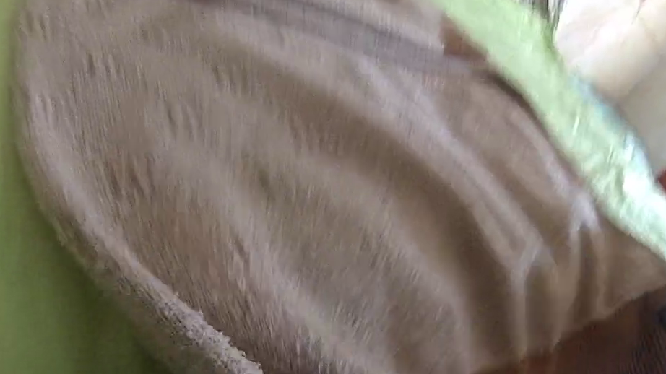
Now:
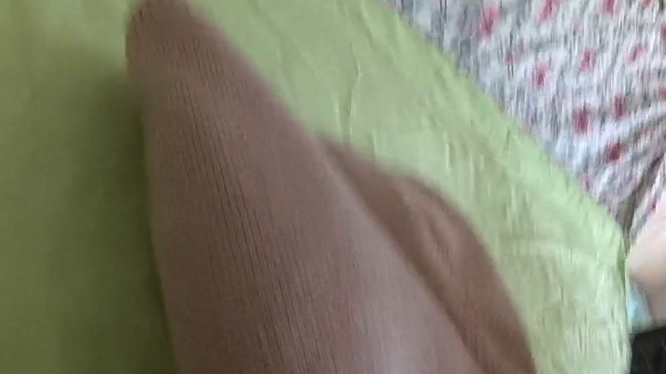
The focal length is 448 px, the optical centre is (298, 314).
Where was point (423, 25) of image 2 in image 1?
out of view
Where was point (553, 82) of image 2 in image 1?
out of view
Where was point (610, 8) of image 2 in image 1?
out of view
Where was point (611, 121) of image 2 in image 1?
out of view
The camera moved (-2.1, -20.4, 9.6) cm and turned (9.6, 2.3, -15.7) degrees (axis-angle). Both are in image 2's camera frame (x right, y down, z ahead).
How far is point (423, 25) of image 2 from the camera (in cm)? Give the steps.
Same point in image 1: out of view, so can't triangulate
Depth by eye ≈ 41.9 cm
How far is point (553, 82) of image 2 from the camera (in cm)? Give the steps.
Same point in image 1: out of view, so can't triangulate
Depth by eye ≈ 50.9 cm
